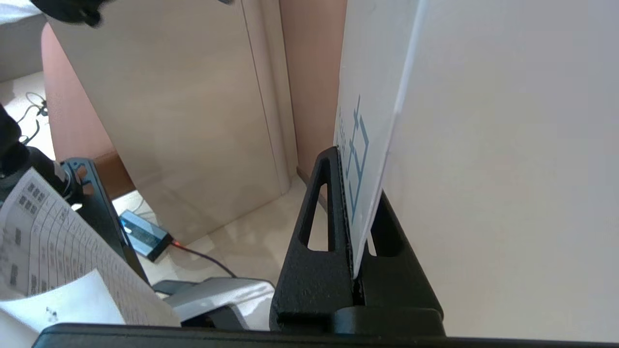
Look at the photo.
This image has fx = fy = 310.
> From where this photo was taken, how far away is the surface at [225, 286], in inches? Answer in JSON.
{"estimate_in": 28.5}
> Compare the surface at [185, 215] with the surface at [454, 236]: which one is closer to the camera? Answer in JSON.
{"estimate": "surface at [454, 236]"}
> How far from the camera would you say the surface at [175, 180] is, in inches? Answer in JSON.
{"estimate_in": 34.0}
> Is the surface at [269, 184] or the surface at [251, 291] the nearer one? Answer in JSON.
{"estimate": "surface at [251, 291]"}
> How far off is the surface at [537, 198] from whoever took this picture, in inches? Answer in JSON.
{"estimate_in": 13.6}
